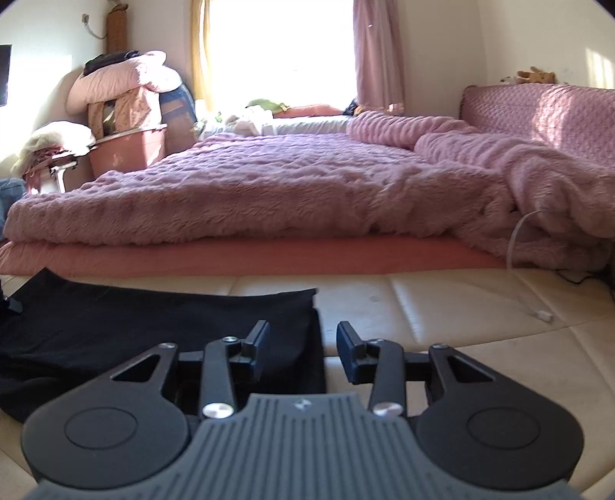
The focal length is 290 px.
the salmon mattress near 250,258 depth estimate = 397 mm.
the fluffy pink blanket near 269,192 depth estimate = 432 mm.
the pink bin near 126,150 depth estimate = 1561 mm.
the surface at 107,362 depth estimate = 209 mm.
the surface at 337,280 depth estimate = 346 mm.
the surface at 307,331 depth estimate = 215 mm.
